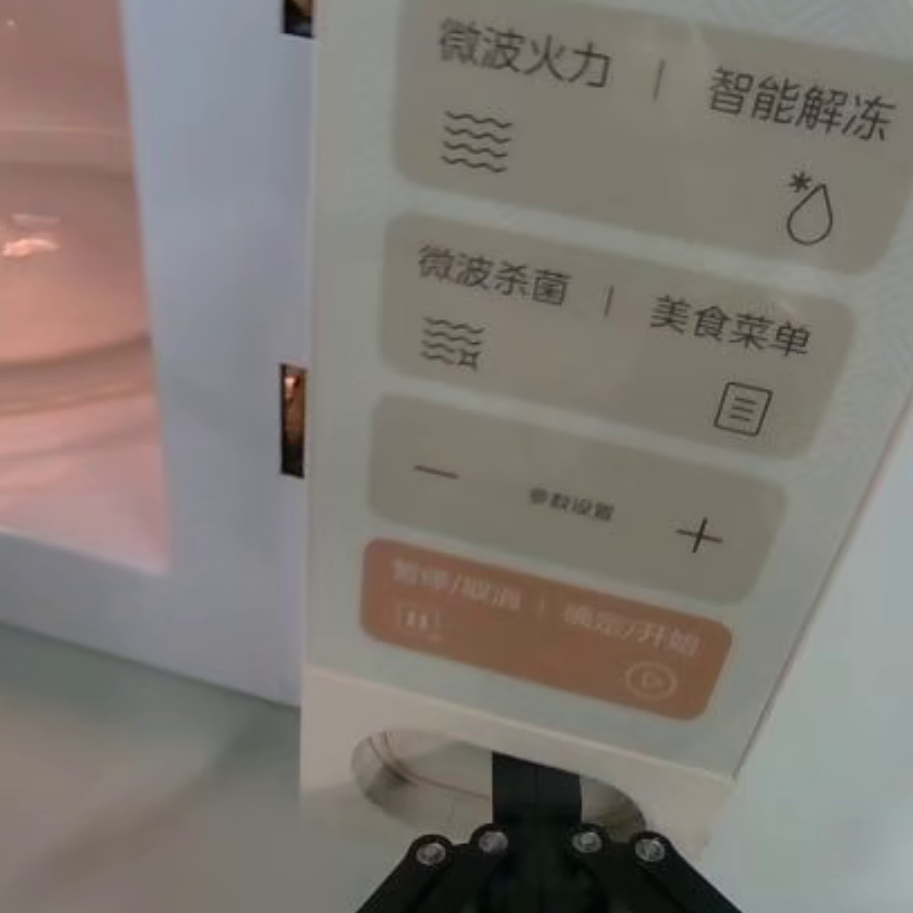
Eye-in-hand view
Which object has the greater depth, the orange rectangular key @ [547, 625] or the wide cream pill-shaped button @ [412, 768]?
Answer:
the wide cream pill-shaped button
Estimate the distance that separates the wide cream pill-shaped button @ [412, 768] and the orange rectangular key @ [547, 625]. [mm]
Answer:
~51 mm
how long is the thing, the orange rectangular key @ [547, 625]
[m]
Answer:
~0.059 m
